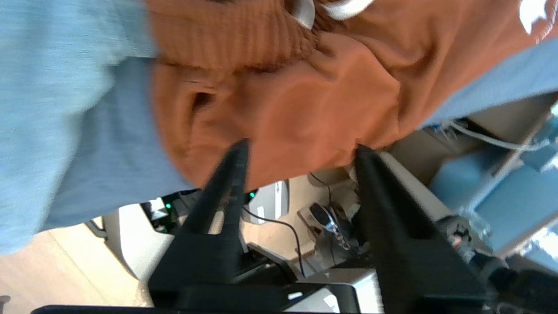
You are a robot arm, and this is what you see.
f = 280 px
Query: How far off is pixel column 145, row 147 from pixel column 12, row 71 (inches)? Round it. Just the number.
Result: 4
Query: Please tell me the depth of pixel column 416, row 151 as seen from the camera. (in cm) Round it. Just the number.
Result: 124
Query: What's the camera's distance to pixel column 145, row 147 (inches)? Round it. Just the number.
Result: 9
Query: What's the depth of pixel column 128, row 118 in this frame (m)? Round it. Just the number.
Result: 0.19
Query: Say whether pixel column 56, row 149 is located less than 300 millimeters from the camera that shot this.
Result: yes
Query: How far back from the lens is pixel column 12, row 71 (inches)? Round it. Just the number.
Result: 6
